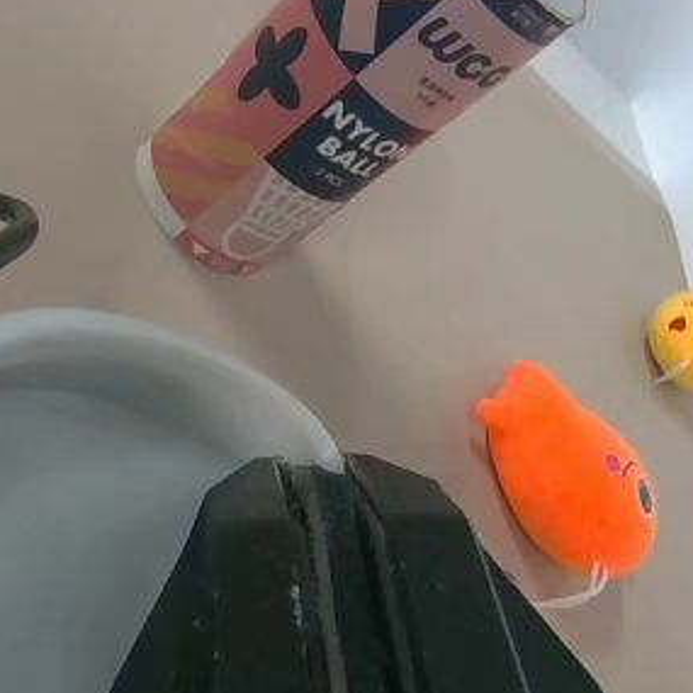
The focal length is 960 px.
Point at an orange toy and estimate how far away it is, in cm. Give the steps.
Position in the image: (575, 482)
Edge pixels: (507, 377), (631, 572)
Size in pixels = √((631 - 507)² + (572 - 377)²) = 231 px
Real size ≈ 9.9 cm
Depth = focal length · real size / size in pixels = 960 · 9.9 / 231 = 41.1 cm
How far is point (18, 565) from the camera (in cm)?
9.7
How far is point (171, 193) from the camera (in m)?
0.347
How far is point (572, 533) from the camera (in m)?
0.396
